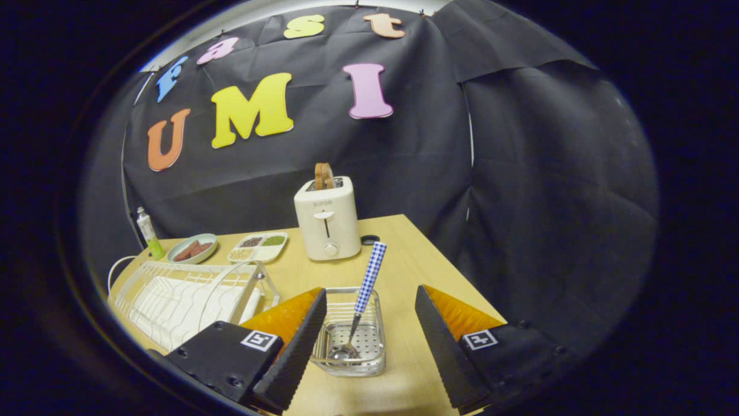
Operator: dist the toaster at column 327, row 225 to the point at column 222, row 129?
a. 12.2 cm
b. 63.5 cm
c. 36.6 cm
d. 21.1 cm
Robot: b. 63.5 cm
Operator: Which object, the point at column 222, row 129 or the toaster at column 327, row 225, has more distance to the camera?
a. the toaster at column 327, row 225
b. the point at column 222, row 129
Robot: b. the point at column 222, row 129
Operator: What's the camera depth reading for the point at column 457, row 238?
a. 604.9 cm
b. 309.3 cm
c. 158.2 cm
d. 80.9 cm
Robot: d. 80.9 cm
